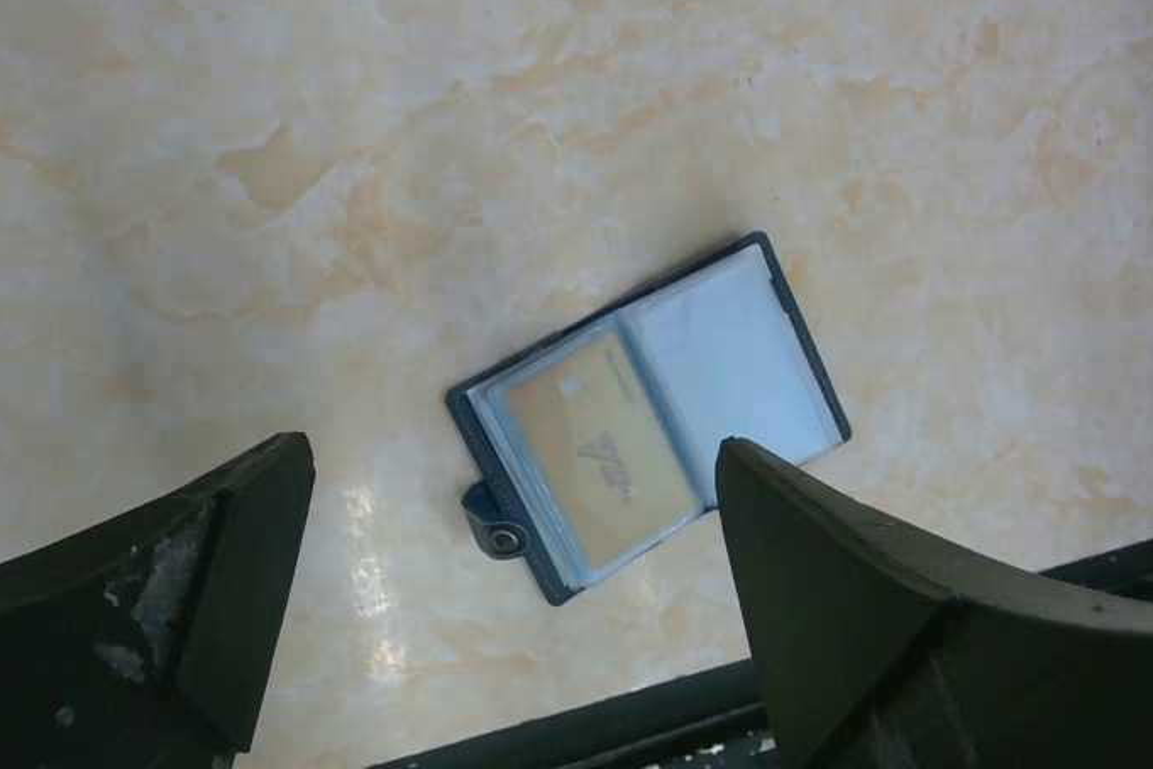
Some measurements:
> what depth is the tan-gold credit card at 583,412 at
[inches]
11.9 in
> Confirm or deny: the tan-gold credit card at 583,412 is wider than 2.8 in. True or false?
false
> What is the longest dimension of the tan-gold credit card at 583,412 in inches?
3.3 in
